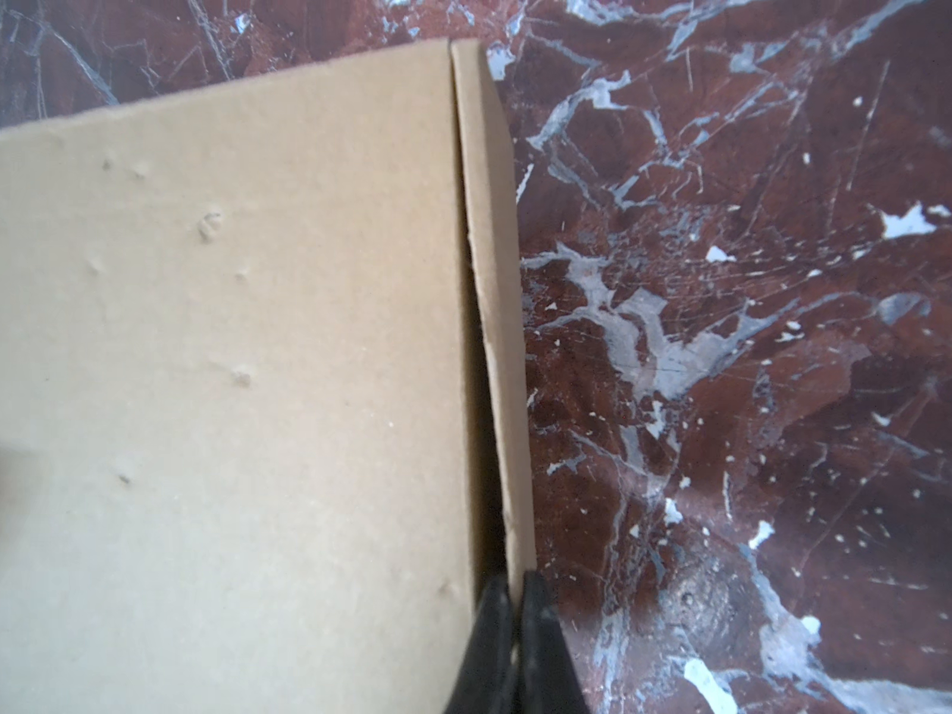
From the jaws, how far left or right is the cardboard box @ (241, 440)?
a) left: 0.07 m b) right: 0.07 m
a) left: 0.07 m
With 0.03 m more along my pointing direction, would I still be short of the cardboard box @ (241, 440)?
a) No b) Yes
a) No
